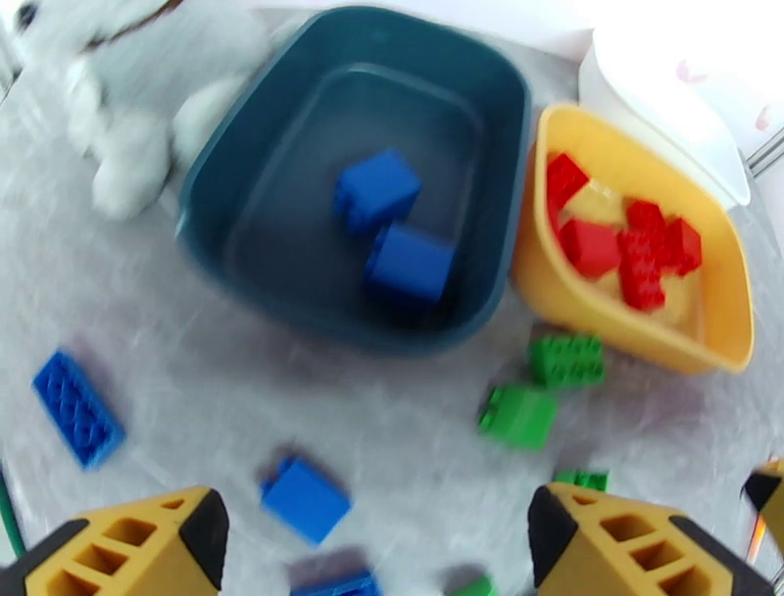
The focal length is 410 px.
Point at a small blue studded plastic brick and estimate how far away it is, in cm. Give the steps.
Position in the image: (376, 191)
Opposite edges: (336, 211), (415, 174)
Span in pixels = √((415 − 336)² + (211 − 174)²) = 87 px
Actual span ≈ 5.2 cm
Depth = focal length × actual span / span in pixels = 410 × 5.2 / 87 = 24.5 cm
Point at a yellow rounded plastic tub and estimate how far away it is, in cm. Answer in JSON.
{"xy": [704, 329], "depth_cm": 28.5}
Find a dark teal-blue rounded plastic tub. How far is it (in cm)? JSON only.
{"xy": [366, 81], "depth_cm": 29.4}
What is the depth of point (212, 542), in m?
0.080
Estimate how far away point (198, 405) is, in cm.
20.7
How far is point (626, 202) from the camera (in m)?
0.307
